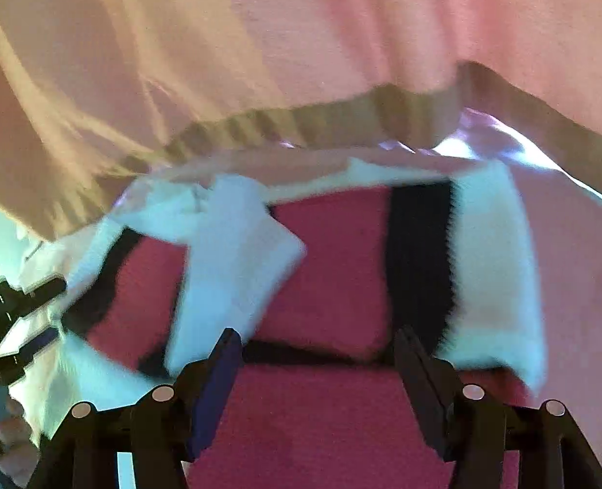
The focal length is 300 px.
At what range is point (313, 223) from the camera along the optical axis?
0.262m

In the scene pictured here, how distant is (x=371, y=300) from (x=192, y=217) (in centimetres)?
21.3

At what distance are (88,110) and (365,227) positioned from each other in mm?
352

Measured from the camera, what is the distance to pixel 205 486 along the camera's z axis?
157 millimetres

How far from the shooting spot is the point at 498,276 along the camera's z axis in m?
0.188

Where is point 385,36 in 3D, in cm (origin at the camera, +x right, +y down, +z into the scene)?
(7.4, -19.1, 21.8)

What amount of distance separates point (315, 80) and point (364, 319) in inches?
9.02

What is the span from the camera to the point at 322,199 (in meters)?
0.275

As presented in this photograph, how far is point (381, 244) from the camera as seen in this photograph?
231mm

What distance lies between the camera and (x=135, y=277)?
0.914 feet

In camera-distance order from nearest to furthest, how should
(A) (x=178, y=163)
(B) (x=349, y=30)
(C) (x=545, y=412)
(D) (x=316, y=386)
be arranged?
(C) (x=545, y=412)
(D) (x=316, y=386)
(B) (x=349, y=30)
(A) (x=178, y=163)

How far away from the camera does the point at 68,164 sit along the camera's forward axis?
34.0 centimetres

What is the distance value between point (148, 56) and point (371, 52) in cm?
22.7

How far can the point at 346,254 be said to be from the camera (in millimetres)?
235

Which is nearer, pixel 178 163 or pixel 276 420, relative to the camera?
pixel 276 420

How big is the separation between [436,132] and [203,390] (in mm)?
324

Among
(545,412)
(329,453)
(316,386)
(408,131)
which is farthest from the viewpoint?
(408,131)

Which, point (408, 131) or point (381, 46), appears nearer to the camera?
point (381, 46)

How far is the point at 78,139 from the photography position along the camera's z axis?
0.306m

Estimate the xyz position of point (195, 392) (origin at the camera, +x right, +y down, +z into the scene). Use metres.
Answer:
(-0.032, 0.044, 0.079)

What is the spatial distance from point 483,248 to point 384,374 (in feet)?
0.408

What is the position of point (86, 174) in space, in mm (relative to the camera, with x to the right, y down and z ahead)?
(-325, -109, 360)

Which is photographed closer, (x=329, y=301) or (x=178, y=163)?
(x=329, y=301)
